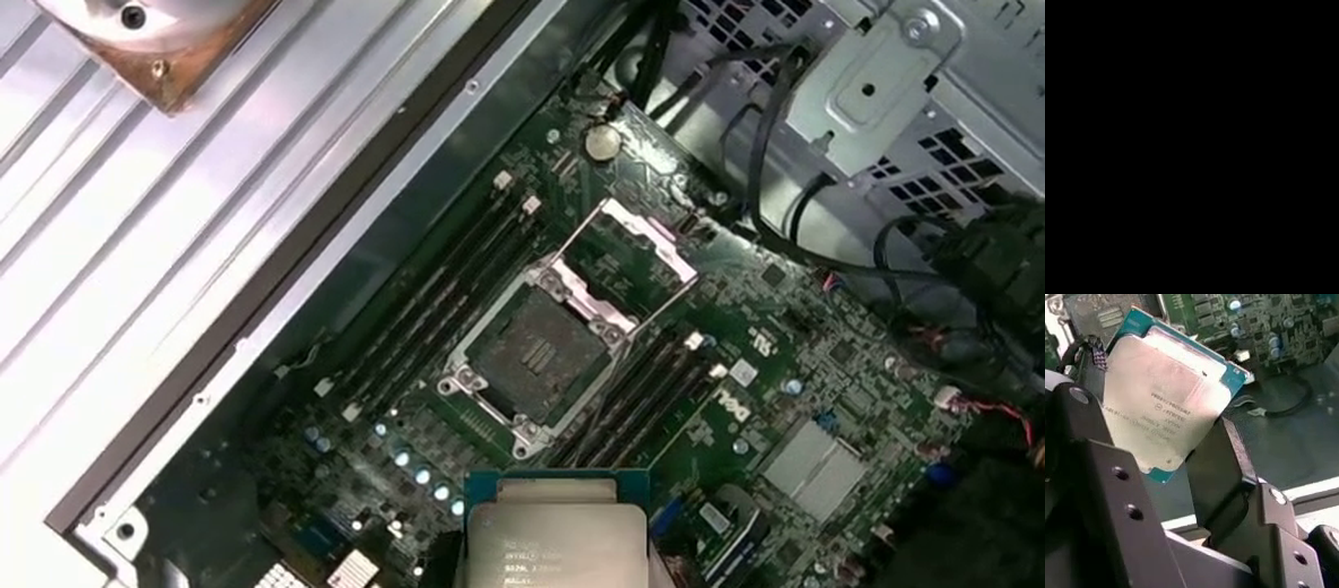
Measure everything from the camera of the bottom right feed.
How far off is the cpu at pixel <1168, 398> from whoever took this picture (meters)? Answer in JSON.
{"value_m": 0.152}
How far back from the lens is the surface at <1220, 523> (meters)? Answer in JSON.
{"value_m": 0.136}
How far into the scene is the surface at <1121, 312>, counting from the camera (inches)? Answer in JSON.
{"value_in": 13.4}
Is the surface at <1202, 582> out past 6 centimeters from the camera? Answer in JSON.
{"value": true}
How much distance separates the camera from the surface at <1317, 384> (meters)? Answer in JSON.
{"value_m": 0.355}
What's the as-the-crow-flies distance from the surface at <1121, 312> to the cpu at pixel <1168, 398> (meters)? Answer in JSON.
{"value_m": 0.211}
